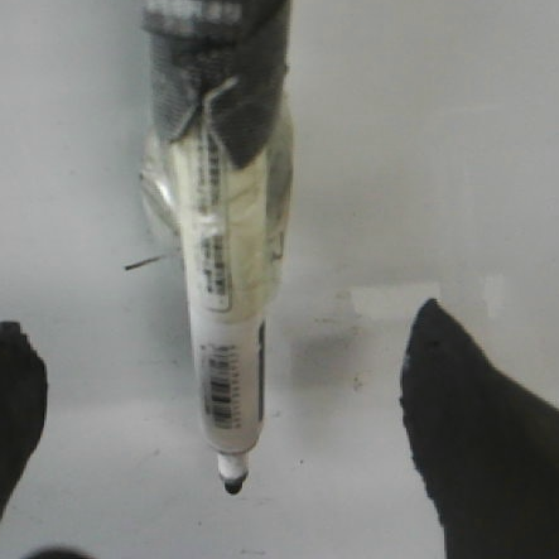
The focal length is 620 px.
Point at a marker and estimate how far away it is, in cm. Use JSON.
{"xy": [217, 162], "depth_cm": 9.9}
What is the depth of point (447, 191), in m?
0.136
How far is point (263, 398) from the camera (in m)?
0.139
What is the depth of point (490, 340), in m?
0.158
